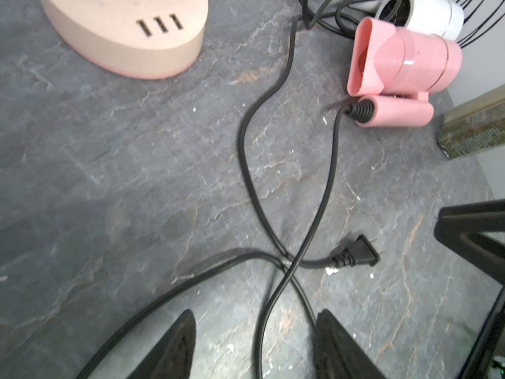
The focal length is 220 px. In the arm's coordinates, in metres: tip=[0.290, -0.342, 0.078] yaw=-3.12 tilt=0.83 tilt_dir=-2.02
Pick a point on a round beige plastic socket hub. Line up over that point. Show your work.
Round beige plastic socket hub: pixel (141, 37)
Where the gripper would land: (214, 291)
Gap right in the picture ≈ -0.065 m
Gap up in the picture ≈ 0.152 m
Picture right, in the arm's axes = (cos(yaw), sin(yaw)) = (cos(-3.12), sin(-3.12)) = (-1.000, -0.022)
Picture up, in the arm's axes = (-sin(yaw), cos(yaw)) = (0.022, -1.000)
Move = gap right * picture right + gap up * picture up = -0.065 * (-1.000, -0.022) + 0.152 * (0.022, -1.000) = (0.068, -0.151) m
New position = tip + move = (0.290, -0.342) + (0.068, -0.151) = (0.358, -0.493) m
Length of the move = sqrt(0.068^2 + (-0.151)^2) = 0.166 m
Lined up to begin with (within 0.02 m)? 0.166 >= 0.02, so no
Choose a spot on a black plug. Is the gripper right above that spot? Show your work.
Black plug: pixel (360, 253)
Where the gripper would land: (214, 291)
Gap right in the picture ≈ 0.136 m
Gap up in the picture ≈ 0.026 m
Picture right, in the arm's axes = (cos(yaw), sin(yaw)) = (cos(-3.12), sin(-3.12)) = (-1.000, -0.022)
Picture up, in the arm's axes = (-sin(yaw), cos(yaw)) = (0.022, -1.000)
Move = gap right * picture right + gap up * picture up = 0.136 * (-1.000, -0.022) + 0.026 * (0.022, -1.000) = (-0.135, -0.029) m
New position = tip + move = (0.290, -0.342) + (-0.135, -0.029) = (0.155, -0.371) m
Length of the move = sqrt((-0.135)^2 + (-0.029)^2) = 0.138 m
Lined up (within 0.02 m)? 0.138 >= 0.02, so no
